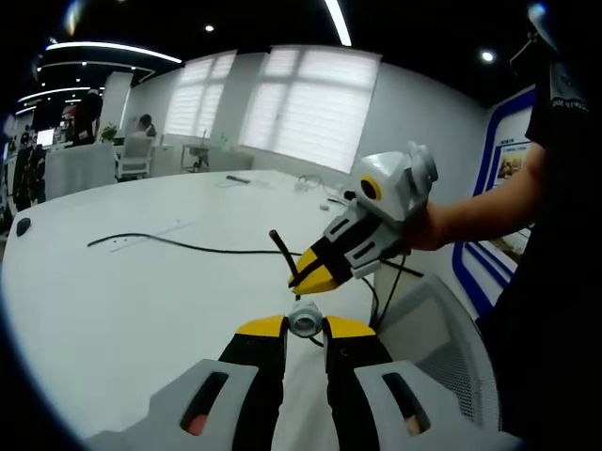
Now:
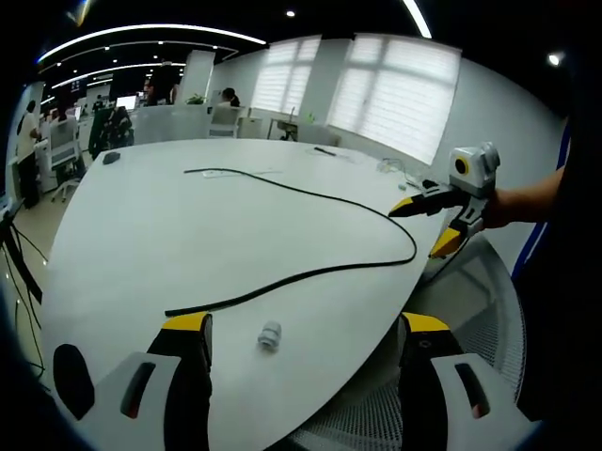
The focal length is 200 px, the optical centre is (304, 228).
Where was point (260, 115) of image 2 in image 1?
[172, 141]
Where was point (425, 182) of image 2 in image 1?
[347, 194]
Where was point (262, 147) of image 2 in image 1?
[171, 188]
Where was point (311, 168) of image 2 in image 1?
[224, 209]
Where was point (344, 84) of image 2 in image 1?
[257, 100]
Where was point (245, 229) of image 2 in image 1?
[161, 330]
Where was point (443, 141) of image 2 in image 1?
[361, 148]
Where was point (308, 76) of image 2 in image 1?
[220, 95]
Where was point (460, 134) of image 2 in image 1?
[380, 139]
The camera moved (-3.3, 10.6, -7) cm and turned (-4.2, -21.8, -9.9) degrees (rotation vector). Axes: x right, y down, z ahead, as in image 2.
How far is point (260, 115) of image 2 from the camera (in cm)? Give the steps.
In image 1: (172, 141)
Lens distortion: too large to triangulate
Depth by eye: about 405.3 cm
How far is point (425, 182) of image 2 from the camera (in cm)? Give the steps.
In image 1: (347, 194)
Lens distortion: too large to triangulate
Depth by eye: about 150.0 cm
